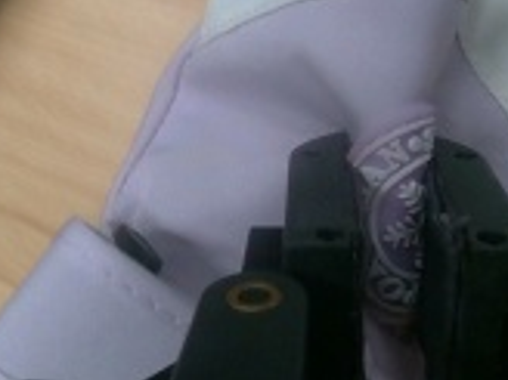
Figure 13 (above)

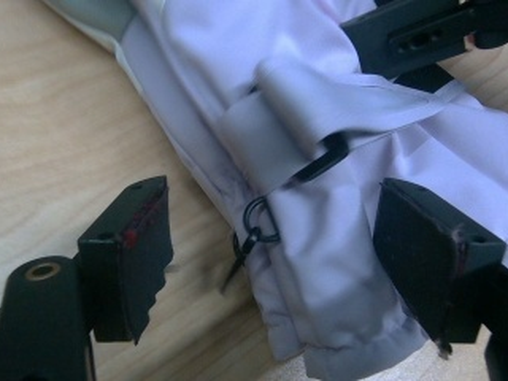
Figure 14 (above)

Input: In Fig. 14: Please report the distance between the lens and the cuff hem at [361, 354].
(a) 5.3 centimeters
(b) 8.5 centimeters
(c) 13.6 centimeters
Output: b
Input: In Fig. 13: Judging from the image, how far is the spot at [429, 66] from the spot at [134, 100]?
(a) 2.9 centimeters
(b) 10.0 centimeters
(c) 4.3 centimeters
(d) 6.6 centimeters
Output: b
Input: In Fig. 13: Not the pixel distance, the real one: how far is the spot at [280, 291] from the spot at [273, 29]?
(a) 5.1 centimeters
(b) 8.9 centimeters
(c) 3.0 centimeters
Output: a
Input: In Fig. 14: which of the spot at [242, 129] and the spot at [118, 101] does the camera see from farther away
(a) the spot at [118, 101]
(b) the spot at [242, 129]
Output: a
